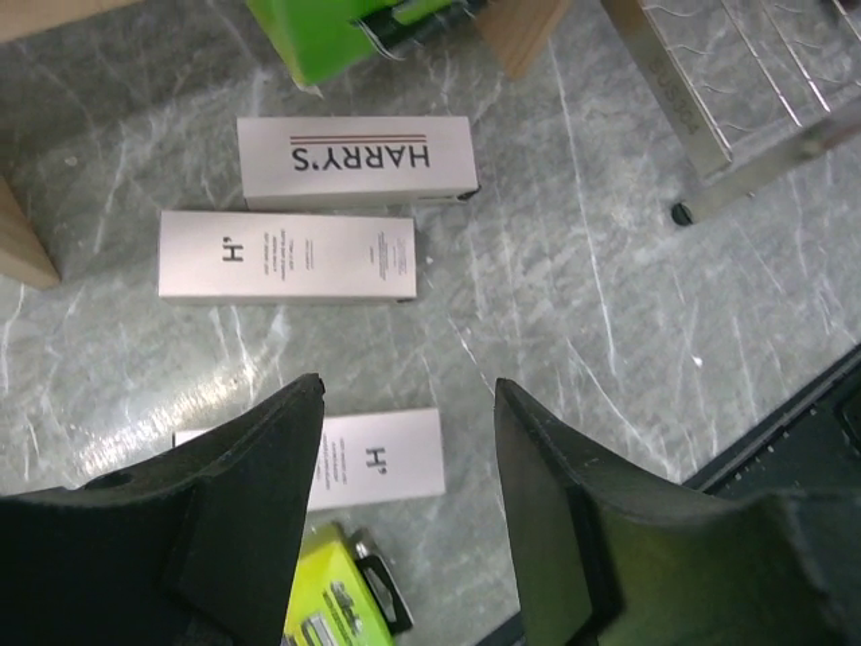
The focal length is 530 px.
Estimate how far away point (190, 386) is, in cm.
35.2
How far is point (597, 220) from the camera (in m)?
0.44
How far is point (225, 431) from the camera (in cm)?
10.0
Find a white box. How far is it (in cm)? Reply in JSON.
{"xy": [374, 458], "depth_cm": 33.9}
